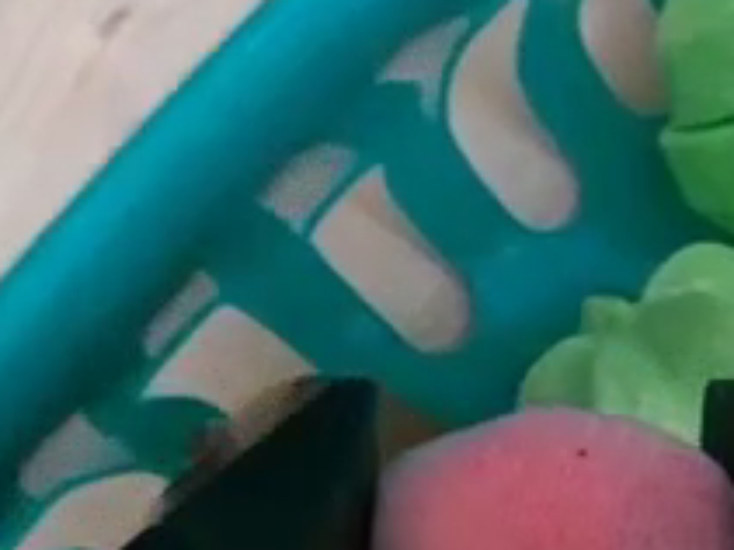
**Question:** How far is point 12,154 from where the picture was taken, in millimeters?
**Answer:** ~176 millimeters

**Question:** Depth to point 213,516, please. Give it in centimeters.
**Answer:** ~7.8 centimeters

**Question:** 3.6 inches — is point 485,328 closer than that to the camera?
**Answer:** nope

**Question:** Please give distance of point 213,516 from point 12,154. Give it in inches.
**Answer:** ~4.5 inches

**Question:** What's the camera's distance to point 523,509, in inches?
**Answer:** ~3.5 inches

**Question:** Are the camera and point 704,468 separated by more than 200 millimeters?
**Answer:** nope

